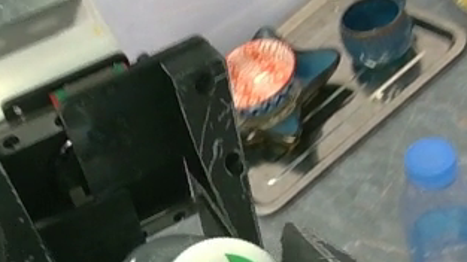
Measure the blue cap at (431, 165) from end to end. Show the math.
Actual span ≈ 3.6 cm
Edge pixels: (431, 137), (431, 189)
Span in pixels = 189 - 137 = 52 px
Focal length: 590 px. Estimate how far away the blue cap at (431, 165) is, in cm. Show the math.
Distance from the camera = focal length · actual span / span in pixels = 590 · 3.6 / 52 = 40.8 cm
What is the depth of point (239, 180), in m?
0.220
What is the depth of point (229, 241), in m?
0.137
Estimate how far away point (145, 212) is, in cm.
26.0
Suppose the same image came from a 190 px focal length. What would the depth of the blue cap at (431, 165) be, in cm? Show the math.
Distance from the camera = focal length · actual span / span in pixels = 190 · 3.6 / 52 = 13.2 cm
